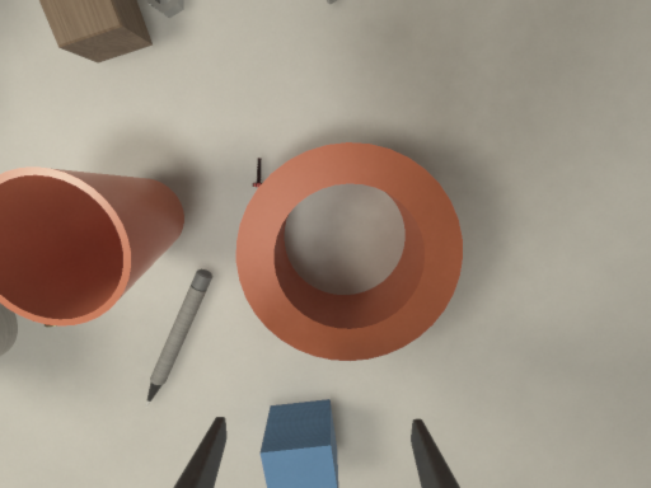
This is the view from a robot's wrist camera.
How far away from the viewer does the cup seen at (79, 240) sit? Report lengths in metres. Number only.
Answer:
0.200
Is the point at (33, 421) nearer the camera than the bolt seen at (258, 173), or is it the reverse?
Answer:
bolt seen at (258, 173)
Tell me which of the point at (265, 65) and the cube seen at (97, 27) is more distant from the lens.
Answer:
point at (265, 65)
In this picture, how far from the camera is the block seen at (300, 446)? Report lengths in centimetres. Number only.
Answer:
22.2
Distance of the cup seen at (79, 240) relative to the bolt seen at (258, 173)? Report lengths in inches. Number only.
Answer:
4.1
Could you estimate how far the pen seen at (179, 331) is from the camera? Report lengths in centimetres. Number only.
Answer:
23.8
